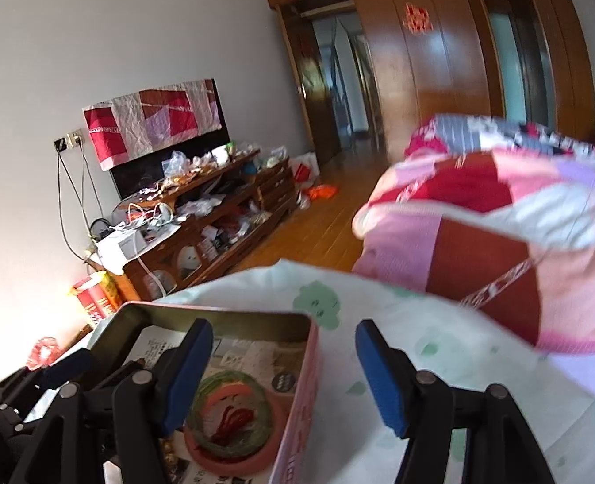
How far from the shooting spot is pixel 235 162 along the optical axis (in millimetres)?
1466

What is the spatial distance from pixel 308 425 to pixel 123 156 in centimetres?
143.3

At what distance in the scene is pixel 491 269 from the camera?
1.016ft

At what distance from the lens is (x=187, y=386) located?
0.251ft

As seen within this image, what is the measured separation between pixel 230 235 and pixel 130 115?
91.4 cm

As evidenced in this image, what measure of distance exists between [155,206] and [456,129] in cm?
147.4

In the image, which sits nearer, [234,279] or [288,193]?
[234,279]

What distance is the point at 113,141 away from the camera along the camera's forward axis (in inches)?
41.44

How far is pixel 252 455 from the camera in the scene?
0.133 meters

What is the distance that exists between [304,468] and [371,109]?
404.5 centimetres

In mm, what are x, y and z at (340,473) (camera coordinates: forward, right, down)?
(121, 30, 142)

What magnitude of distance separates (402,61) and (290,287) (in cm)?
285.6

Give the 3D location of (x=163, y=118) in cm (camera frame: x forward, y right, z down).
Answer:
(130.7, -75.7, -72.4)

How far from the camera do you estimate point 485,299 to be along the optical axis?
296 mm

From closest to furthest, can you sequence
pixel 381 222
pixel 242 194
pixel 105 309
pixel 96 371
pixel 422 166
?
1. pixel 96 371
2. pixel 381 222
3. pixel 422 166
4. pixel 105 309
5. pixel 242 194

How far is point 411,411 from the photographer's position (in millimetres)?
63

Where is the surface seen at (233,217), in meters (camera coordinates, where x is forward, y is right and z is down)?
(1.616, -0.389, -0.150)

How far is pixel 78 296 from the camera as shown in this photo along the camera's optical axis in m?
0.944

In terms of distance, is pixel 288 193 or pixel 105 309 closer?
pixel 105 309

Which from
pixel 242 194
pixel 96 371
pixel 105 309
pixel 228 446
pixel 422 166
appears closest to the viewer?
pixel 228 446

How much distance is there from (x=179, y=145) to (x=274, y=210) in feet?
2.567

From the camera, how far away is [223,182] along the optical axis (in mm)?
1654

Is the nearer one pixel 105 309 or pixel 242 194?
pixel 105 309
